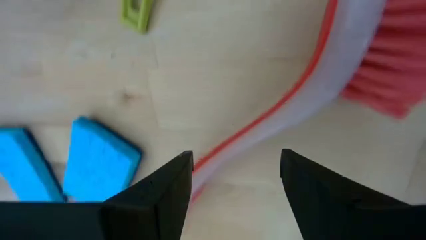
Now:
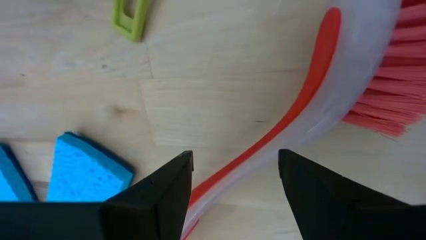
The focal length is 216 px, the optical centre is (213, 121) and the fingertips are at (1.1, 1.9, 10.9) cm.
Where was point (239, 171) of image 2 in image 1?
[235, 150]
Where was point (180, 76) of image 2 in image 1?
[182, 64]
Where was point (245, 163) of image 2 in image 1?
[240, 143]
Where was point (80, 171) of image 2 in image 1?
[94, 152]
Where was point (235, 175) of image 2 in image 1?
[232, 155]
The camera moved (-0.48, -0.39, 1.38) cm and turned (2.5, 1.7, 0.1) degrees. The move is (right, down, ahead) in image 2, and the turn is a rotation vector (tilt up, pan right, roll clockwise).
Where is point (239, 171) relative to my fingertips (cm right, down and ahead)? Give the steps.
In image 1: (235, 150)
Lens distortion: small
Without the rotation = (235, 150) rotated by (-2.5, -1.7, -0.1) degrees = (229, 160)
Shift in y = 160 - 171 = -11 px
Pixels from centre = 160 - 121 = 39 px
Depth = (focal length * move down - pixels from centre * move ahead) / shift = (216 * (-0.39) - 39 * 1.38) / (-11) = (-84.24 - 53.82) / (-11) = -138.06 / (-11) = 12.6 cm
Right of the camera = (x - centre x) * depth / focal length = (239 - 213) * 12.6 / 216 = 1.5 cm
Down from the camera = (y - centre y) * depth / focal length = (171 - 121) * 12.6 / 216 = 2.9 cm
From the fingertips = (right, down, depth) - fingertips = (1.5, 2.9, 12.6) - (1.1, 1.9, 10.9) = (0.4, 1.0, 1.7) cm
Would the fingertips close on that exact spot? maybe
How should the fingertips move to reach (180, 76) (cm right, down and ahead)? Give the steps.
In image 1: (182, 64)
Lens distortion: small
Without the rotation = (182, 64) rotated by (-2.5, -1.7, -0.1) degrees = (176, 74)
Shift in x = 176 - 180 = -4 px, too small to triangulate
Depth ≈ 12.9 cm
Right of the camera = (x - centre x) * depth / focal length = (180 - 213) * 12.9 / 216 = -2.0 cm
Down from the camera = (y - centre y) * depth / focal length = (76 - 121) * 12.9 / 216 = -2.7 cm
From the fingertips = (right, down, depth) - fingertips = (-2.0, -2.7, 12.9) - (1.1, 1.9, 10.9) = (-3.1, -4.6, 2.0) cm
Would the fingertips close on that exact spot? no
